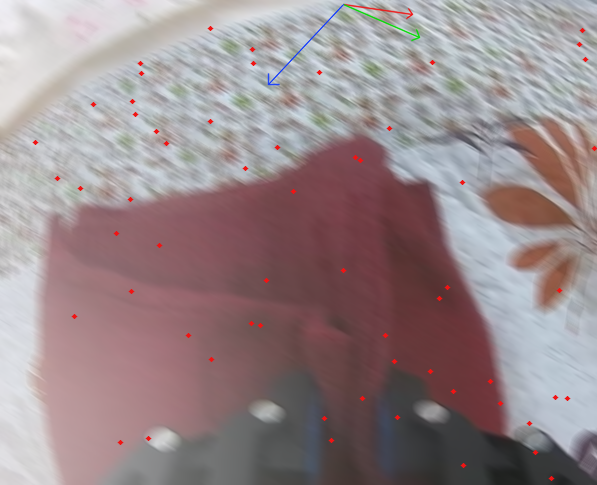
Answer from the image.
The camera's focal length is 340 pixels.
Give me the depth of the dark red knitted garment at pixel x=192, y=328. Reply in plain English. From the viewpoint of this photo, the dark red knitted garment at pixel x=192, y=328 is 15.2cm away.
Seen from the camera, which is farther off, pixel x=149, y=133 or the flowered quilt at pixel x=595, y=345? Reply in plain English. Comparing how far pixel x=149, y=133 and the flowered quilt at pixel x=595, y=345 are from the camera, the farther is pixel x=149, y=133.
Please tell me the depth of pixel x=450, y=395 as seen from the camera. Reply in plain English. Along the camera's viewing axis, pixel x=450, y=395 is 12.8cm out.
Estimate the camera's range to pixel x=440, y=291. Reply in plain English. The estimated depth of pixel x=440, y=291 from the camera is 14.9cm.
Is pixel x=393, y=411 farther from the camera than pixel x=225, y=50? No
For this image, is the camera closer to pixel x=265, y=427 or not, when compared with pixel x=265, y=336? Yes
